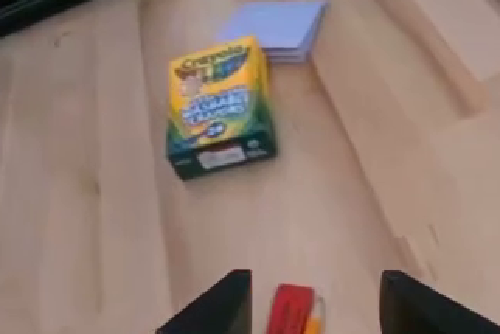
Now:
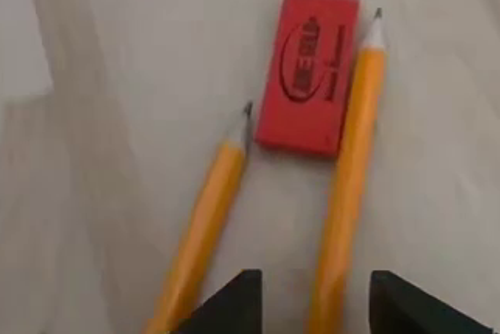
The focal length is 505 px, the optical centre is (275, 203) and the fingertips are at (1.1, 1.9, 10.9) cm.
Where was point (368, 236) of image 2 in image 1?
out of view
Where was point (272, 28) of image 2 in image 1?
[269, 309]
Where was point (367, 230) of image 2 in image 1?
out of view
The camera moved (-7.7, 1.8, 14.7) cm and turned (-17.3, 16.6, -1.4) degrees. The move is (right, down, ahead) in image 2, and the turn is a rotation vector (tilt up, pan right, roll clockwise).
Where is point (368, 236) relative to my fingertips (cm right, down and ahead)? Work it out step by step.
Same point in image 1: out of view, so can't triangulate
Depth ≈ 11.2 cm
Right of the camera = (x - centre x) · depth / focal length = (368 - 275) · 11.2 / 505 = 2.1 cm
Down from the camera = (y - centre y) · depth / focal length = (236 - 203) · 11.2 / 505 = 0.7 cm
Offset = (right, down, depth) - fingertips = (2.1, 0.7, 11.2) - (1.1, 1.9, 10.9) = (1.0, -1.2, 0.3) cm
If I closed now, would that point be between the fingertips? maybe
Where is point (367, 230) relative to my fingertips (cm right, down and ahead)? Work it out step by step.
Same point in image 1: out of view, so can't triangulate
Depth ≈ 11.2 cm
Right of the camera = (x - centre x) · depth / focal length = (367 - 275) · 11.2 / 505 = 2.0 cm
Down from the camera = (y - centre y) · depth / focal length = (230 - 203) · 11.2 / 505 = 0.6 cm
Offset = (right, down, depth) - fingertips = (2.0, 0.6, 11.2) - (1.1, 1.9, 10.9) = (0.9, -1.3, 0.3) cm
If I closed now, would that point be between the fingertips? maybe
